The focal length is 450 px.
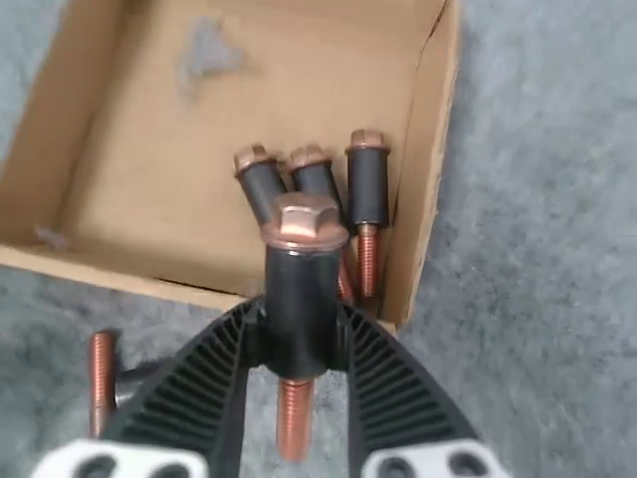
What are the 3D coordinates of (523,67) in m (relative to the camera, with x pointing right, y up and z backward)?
(0.103, 0.091, -0.237)

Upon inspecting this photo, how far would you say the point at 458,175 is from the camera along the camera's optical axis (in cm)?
21.9

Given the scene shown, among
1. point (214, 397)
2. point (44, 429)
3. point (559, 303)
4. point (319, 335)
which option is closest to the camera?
point (214, 397)

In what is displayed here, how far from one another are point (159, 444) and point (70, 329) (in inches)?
5.59

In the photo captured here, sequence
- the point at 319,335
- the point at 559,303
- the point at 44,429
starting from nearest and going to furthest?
the point at 319,335 < the point at 44,429 < the point at 559,303

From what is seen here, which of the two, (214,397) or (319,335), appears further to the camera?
(319,335)

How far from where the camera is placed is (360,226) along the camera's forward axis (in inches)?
7.77

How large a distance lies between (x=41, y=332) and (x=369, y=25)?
0.673 ft

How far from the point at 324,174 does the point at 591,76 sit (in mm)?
157

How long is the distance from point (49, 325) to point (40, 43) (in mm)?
144

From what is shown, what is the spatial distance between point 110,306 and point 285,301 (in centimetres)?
12.4

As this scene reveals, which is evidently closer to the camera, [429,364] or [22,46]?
[429,364]

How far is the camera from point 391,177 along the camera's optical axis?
0.216 m

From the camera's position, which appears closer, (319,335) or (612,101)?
(319,335)

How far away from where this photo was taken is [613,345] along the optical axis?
202 millimetres

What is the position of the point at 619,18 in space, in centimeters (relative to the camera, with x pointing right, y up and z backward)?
(16.3, 12.3, -24.9)

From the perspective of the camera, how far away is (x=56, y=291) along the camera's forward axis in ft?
0.647

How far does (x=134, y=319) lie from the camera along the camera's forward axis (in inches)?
7.75

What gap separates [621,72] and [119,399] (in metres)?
0.290

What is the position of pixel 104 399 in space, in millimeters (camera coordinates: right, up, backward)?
(-92, -65, -184)

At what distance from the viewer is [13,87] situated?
0.725 feet

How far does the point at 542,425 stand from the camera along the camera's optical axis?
0.634ft

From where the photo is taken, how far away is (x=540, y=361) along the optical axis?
19.9 cm
